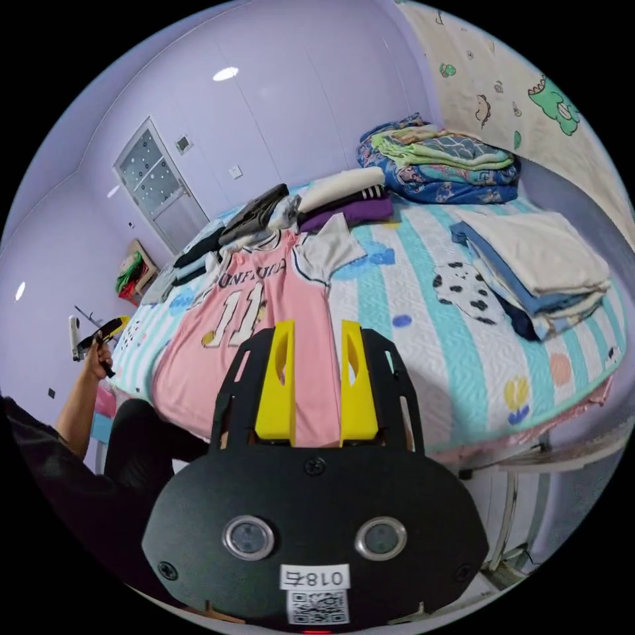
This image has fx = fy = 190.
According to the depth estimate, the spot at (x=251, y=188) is 105.7 cm from the camera.
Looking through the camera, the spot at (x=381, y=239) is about 39.6 cm away.
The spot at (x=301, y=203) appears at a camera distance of 47.2 cm.
